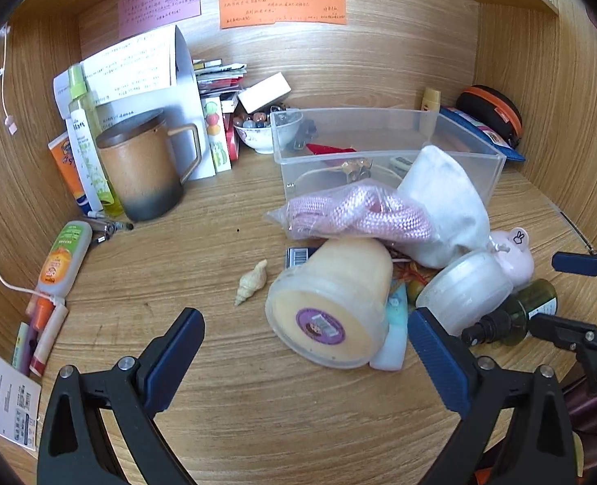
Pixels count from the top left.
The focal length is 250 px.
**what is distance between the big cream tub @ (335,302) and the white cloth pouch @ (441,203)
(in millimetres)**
approximately 102 millimetres

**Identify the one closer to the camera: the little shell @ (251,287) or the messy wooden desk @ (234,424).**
the messy wooden desk

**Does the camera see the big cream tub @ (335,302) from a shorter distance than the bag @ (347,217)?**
yes

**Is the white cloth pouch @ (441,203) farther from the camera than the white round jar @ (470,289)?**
yes

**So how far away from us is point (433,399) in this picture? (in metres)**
approximately 0.118 metres

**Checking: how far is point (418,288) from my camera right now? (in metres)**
approximately 0.167 metres

